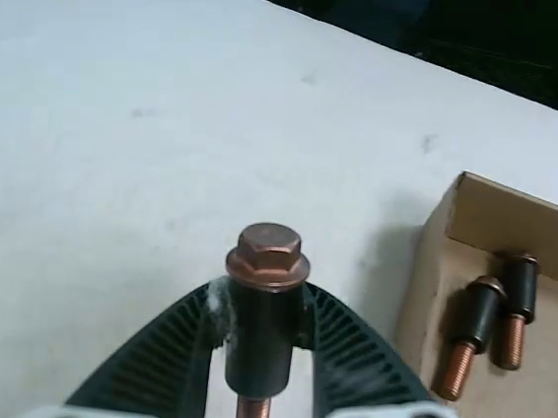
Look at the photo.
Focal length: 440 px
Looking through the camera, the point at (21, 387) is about 0.198 m away.
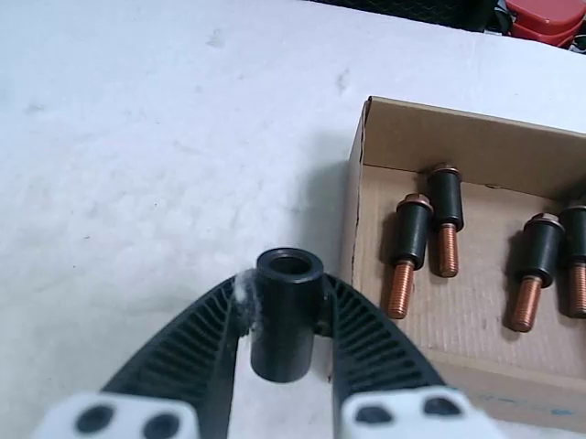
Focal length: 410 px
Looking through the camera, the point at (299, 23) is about 0.404 m away.
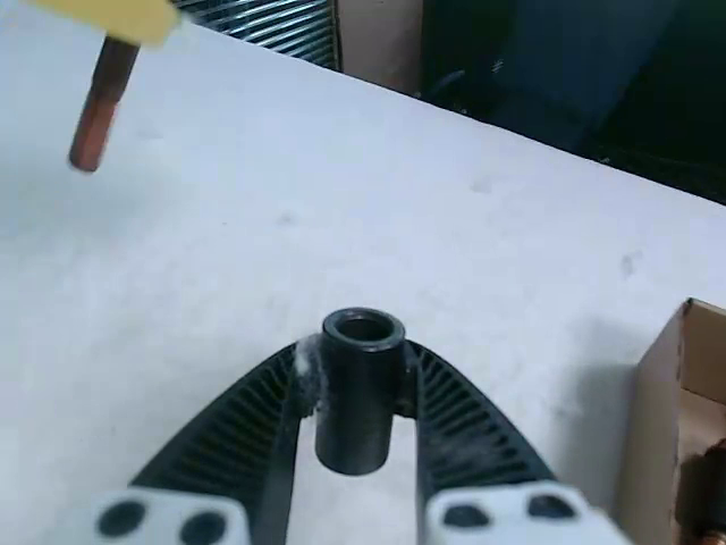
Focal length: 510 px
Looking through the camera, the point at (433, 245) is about 0.325 m away.
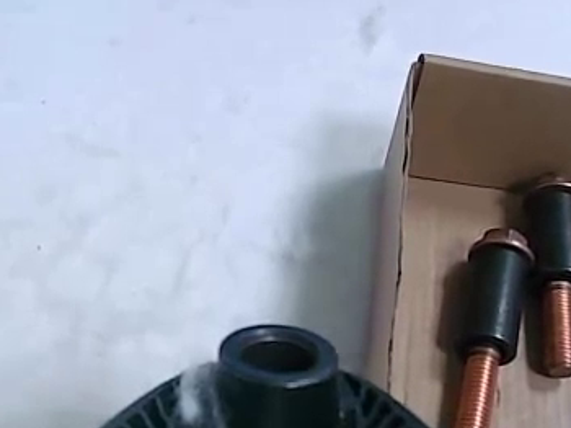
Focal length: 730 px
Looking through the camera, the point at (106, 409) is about 0.210 m away.
